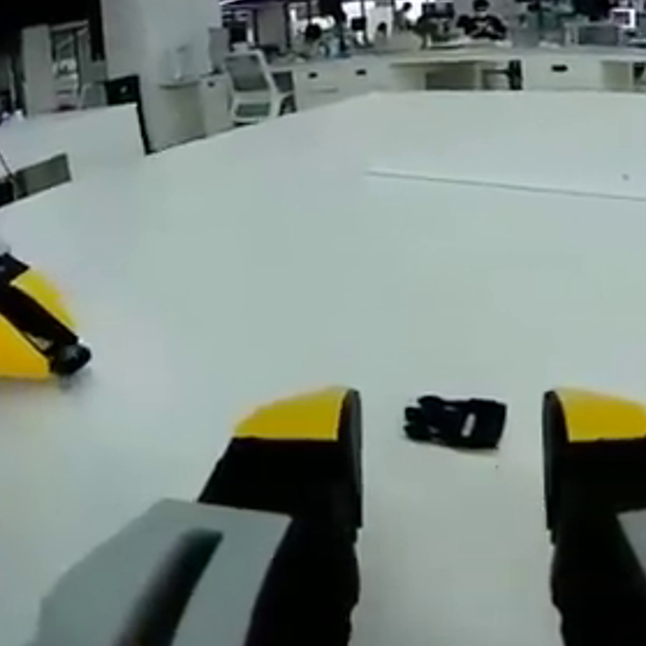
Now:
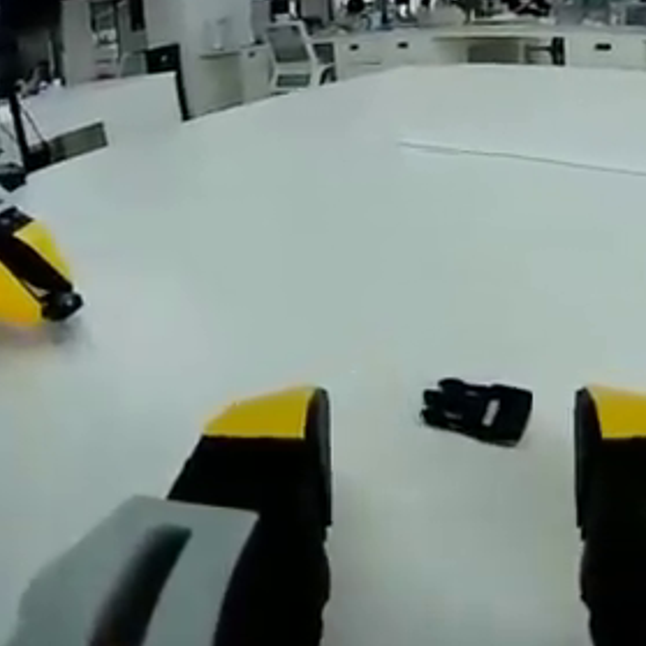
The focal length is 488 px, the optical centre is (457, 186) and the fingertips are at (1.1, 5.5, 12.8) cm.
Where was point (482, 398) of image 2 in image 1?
[459, 412]
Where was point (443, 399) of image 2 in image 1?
[423, 415]
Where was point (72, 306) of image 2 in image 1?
[80, 359]
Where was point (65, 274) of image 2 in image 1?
[69, 325]
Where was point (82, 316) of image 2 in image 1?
[89, 366]
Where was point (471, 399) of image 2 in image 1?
[449, 413]
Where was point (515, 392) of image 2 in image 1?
[490, 405]
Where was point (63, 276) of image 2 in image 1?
[67, 327]
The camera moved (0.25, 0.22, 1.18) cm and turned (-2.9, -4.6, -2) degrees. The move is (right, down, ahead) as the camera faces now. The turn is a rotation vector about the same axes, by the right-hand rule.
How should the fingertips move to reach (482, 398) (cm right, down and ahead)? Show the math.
Match in image 1: (459, 412)
Lens distortion: too large to triangulate
Estimated depth ≈ 13.4 cm
Right of the camera ≈ 0.7 cm
Down from the camera ≈ 6.2 cm
From the fingertips = (right, down, depth) − fingertips = (0.7, 6.2, 13.4) − (1.1, 5.5, 12.8) = (-0.4, 0.7, 0.6) cm
If I closed now, would that point be between the fingertips? maybe
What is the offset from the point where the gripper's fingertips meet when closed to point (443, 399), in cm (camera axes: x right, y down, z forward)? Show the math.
Match in image 1: (423, 415)
Lens distortion: too large to triangulate
Estimated depth ≈ 13.4 cm
Right of the camera ≈ -0.4 cm
Down from the camera ≈ 6.3 cm
From the fingertips = (right, down, depth) − fingertips = (-0.4, 6.3, 13.4) − (1.1, 5.5, 12.8) = (-1.5, 0.8, 0.6) cm
If I closed now, would that point be between the fingertips? maybe
